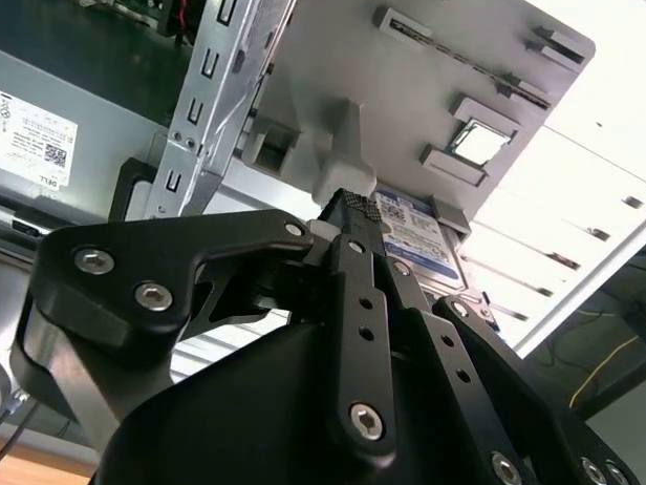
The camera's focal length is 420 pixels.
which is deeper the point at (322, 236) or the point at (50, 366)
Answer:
the point at (322, 236)
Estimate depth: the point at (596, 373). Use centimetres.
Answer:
165.2 centimetres
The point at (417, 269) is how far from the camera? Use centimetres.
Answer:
27.0 centimetres
